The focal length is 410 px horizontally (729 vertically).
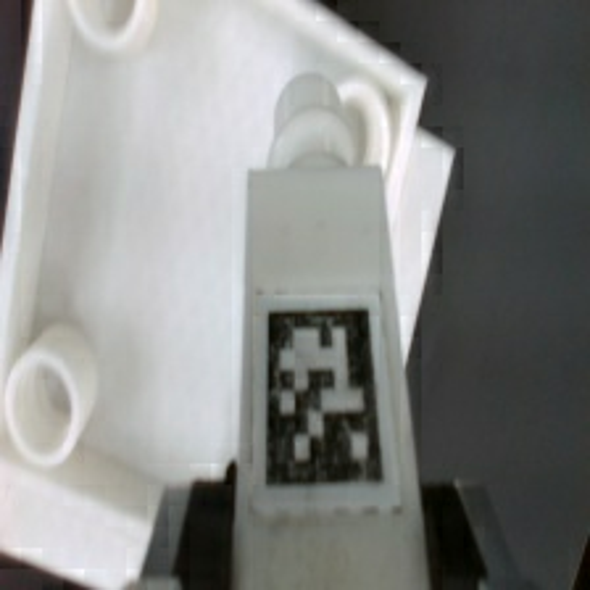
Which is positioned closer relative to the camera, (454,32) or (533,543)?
(454,32)

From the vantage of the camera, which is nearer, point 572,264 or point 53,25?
point 53,25

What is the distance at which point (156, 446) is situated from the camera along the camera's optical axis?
0.741ft

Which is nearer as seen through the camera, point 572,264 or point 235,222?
point 235,222

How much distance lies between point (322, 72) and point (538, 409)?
172mm

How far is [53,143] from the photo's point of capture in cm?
19.9

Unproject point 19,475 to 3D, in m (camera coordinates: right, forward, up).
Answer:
(-0.133, 0.198, -0.049)

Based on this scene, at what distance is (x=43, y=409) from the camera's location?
210 millimetres

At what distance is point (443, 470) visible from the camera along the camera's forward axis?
25.0cm

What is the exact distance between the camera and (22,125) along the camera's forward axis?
0.177m

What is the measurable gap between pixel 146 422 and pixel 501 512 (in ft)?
0.698

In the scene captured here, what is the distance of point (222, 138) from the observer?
211 mm

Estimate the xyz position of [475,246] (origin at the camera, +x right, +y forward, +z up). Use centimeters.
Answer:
(9.9, 23.6, 1.4)

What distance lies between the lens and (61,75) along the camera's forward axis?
7.64 inches

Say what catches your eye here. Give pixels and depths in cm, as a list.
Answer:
- corner socket (53,401): 21.5 cm

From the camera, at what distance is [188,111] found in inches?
8.16

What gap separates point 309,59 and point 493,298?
13.0cm

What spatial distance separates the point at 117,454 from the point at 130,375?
0.026 m
